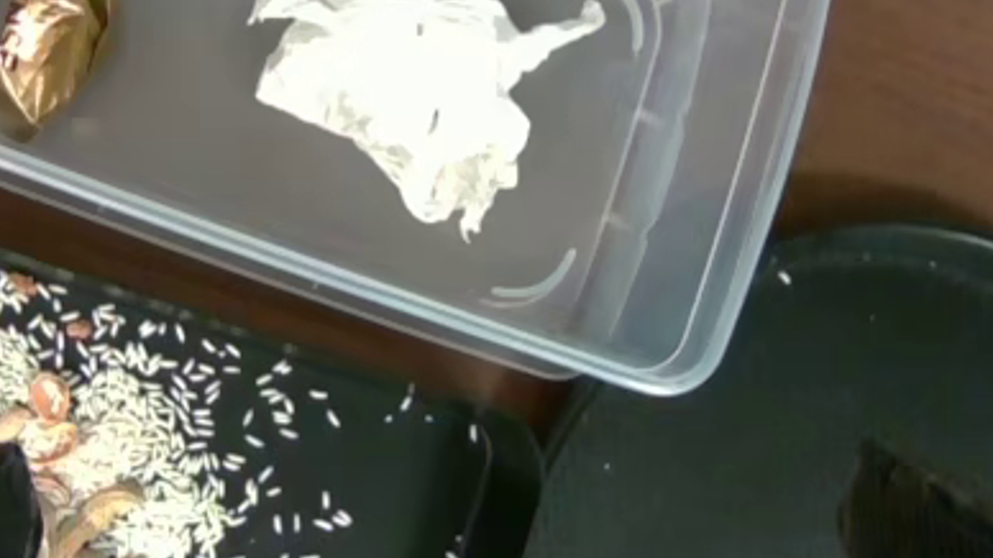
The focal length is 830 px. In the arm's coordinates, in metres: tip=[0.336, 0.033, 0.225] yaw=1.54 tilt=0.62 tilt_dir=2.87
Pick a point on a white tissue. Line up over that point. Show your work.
White tissue: at (397, 65)
Where the gripper would land: (339, 363)
Error right in the picture: about 0.015 m
Error up in the picture: about 0.107 m
Picture right, in the arm's axes = (cos(yaw), sin(yaw)) = (cos(1.54), sin(1.54)) = (0.031, 1.000)
Picture up, in the arm's axes = (-sin(yaw), cos(yaw)) = (-1.000, 0.031)
Move = error right * picture right + error up * picture up = 0.015 * (0.031, 1.000) + 0.107 * (-1.000, 0.031) = (-0.107, 0.018) m
Goal = tip + move = (0.336, 0.033) + (-0.107, 0.018) = (0.229, 0.051) m
Length of the move = sqrt((-0.107)^2 + 0.018^2) = 0.109 m
Lined up to begin with (within 0.02 m)? 0.109 >= 0.02, so no
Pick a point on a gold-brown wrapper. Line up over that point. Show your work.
Gold-brown wrapper: at (49, 49)
Where the gripper would land: (339, 363)
Error right in the picture: about -0.105 m
Error up in the picture: about 0.109 m
Picture right, in the arm's axes = (cos(yaw), sin(yaw)) = (cos(1.54), sin(1.54)) = (0.031, 1.000)
Picture up, in the arm's axes = (-sin(yaw), cos(yaw)) = (-1.000, 0.031)
Move = error right * picture right + error up * picture up = -0.105 * (0.031, 1.000) + 0.109 * (-1.000, 0.031) = (-0.112, -0.102) m
Goal = tip + move = (0.336, 0.033) + (-0.112, -0.102) = (0.224, -0.069) m
Length of the move = sqrt((-0.112)^2 + (-0.102)^2) = 0.151 m
Lined up to begin with (within 0.02 m)? 0.151 >= 0.02, so no
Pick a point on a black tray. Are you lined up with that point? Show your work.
Black tray: at (431, 469)
Where the gripper would land: (339, 363)
Error right in the picture: about 0.037 m
Error up in the picture: about -0.041 m
Picture right, in the arm's axes = (cos(yaw), sin(yaw)) = (cos(1.54), sin(1.54)) = (0.031, 1.000)
Picture up, in the arm's axes = (-sin(yaw), cos(yaw)) = (-1.000, 0.031)
Move = error right * picture right + error up * picture up = 0.037 * (0.031, 1.000) + (-0.041) * (-1.000, 0.031) = (0.042, 0.036) m
Goal = tip + move = (0.336, 0.033) + (0.042, 0.036) = (0.378, 0.069) m
Length of the move = sqrt(0.042^2 + 0.036^2) = 0.055 m
Lined up (within 0.02 m)? 0.055 >= 0.02, so no
